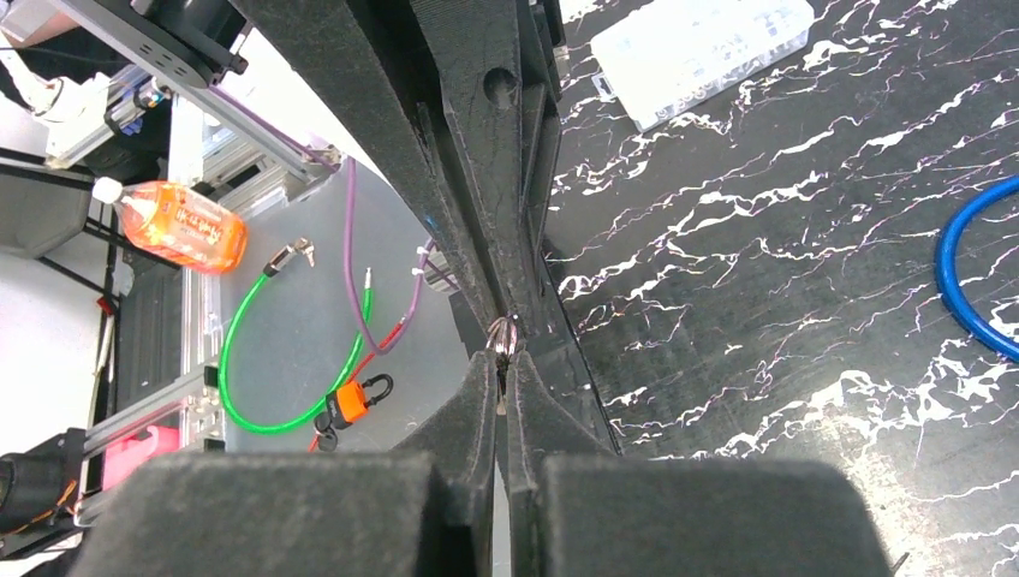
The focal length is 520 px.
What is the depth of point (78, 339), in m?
2.164
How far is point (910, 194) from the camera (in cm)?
46.0
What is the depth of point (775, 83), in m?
0.550
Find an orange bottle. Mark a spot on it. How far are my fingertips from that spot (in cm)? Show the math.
Where the fingertips would meet: pixel (503, 360), depth ≈ 14.9 cm
Orange bottle: pixel (178, 225), depth ≈ 73.2 cm
Ahead = object depth − fingertip depth = 73.2 − 14.9 = 58.3 cm
Right of the fingertips ≈ -46.9 cm
Down from the fingertips ≈ -11.6 cm
Straight-line distance = √(ahead² + right² + down²) = √(58.3² + (-46.9)² + (-11.6)²) = 75.7 cm
